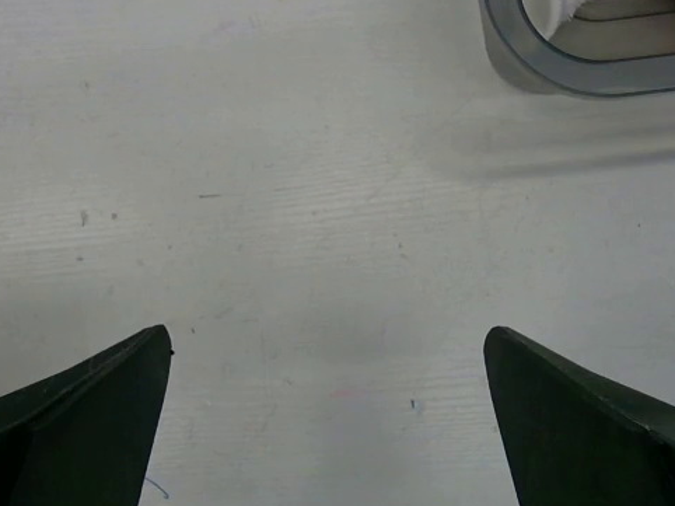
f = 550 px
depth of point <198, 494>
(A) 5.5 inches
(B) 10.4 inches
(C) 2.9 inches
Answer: (B) 10.4 inches
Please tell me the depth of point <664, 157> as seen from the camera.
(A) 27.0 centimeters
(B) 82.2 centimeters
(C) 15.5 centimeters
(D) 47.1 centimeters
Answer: (A) 27.0 centimeters
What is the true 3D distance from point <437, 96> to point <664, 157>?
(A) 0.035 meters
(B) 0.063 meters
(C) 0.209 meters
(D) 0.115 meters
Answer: (D) 0.115 meters
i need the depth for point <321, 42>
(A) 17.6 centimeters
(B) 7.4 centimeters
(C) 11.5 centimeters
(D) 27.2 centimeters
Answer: (D) 27.2 centimeters
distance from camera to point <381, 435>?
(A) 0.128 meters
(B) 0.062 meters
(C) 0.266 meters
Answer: (C) 0.266 meters
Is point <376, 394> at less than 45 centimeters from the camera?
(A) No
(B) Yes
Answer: (B) Yes
